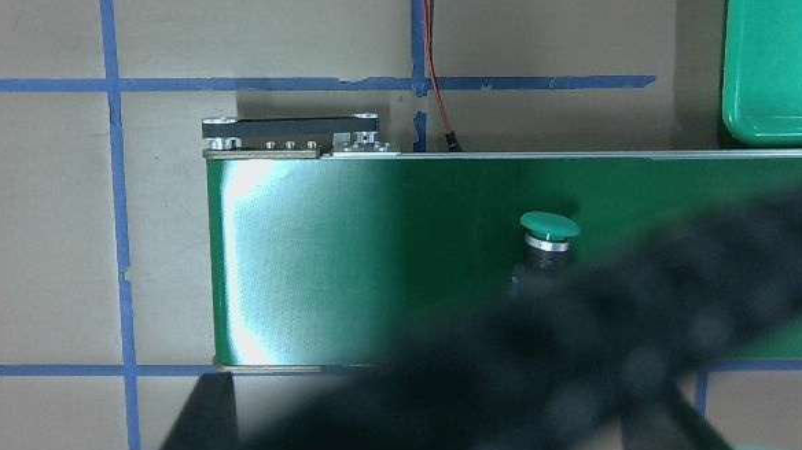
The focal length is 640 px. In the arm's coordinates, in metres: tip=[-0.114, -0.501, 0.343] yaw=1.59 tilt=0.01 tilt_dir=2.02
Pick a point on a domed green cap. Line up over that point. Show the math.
Domed green cap: pixel (548, 227)
Spot straight below the gripper: (418, 359)
Offset right in the picture: about 0.104 m
Offset up in the picture: about -0.020 m (as if seen from straight overhead; perspective puts the point's pixel above the landing spot)
Picture right, in the arm's axes = (cos(yaw), sin(yaw)) = (cos(1.59), sin(1.59)) = (-0.019, 1.000)
Picture up, in the arm's axes = (-sin(yaw), cos(yaw)) = (-1.000, -0.019)
Move = offset right * picture right + offset up * picture up = 0.104 * (-0.019, 1.000) + (-0.020) * (-1.000, -0.019) = (0.018, 0.104) m
Goal = tip + move = (-0.114, -0.501) + (0.018, 0.104) = (-0.096, -0.397) m
Length of the move = sqrt(0.018^2 + 0.104^2) = 0.106 m
Lined up before the move (within 0.02 m)? 0.106 >= 0.02, so no
